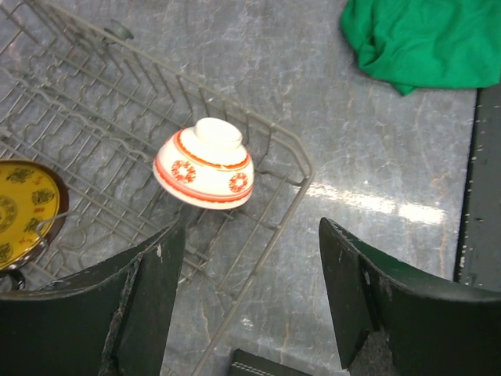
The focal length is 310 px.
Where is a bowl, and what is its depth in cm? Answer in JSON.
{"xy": [204, 166], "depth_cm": 29.5}
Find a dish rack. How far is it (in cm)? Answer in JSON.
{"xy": [91, 107], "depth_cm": 42.0}
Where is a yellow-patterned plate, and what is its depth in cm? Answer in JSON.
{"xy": [34, 192], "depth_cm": 34.5}
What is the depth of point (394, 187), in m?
0.392
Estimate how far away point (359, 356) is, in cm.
9.5
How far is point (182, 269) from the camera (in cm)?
37.5
